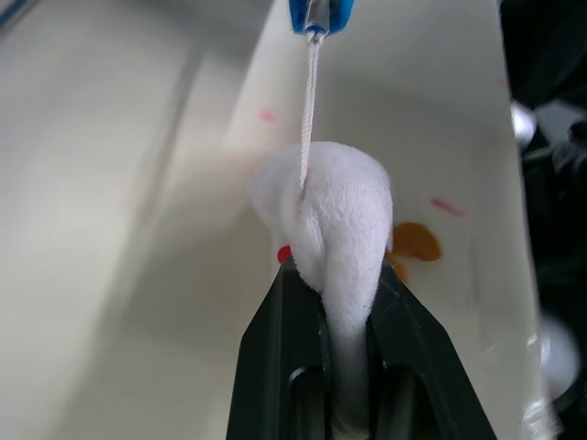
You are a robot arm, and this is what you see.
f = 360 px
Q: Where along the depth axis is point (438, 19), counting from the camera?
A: 20.9cm
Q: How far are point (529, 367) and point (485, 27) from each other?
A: 19.8cm
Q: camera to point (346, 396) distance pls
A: 6.3cm
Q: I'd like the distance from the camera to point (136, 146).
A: 12.6cm
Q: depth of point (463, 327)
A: 13.6cm
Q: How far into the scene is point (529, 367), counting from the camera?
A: 13.7cm
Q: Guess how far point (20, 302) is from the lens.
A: 9.8cm
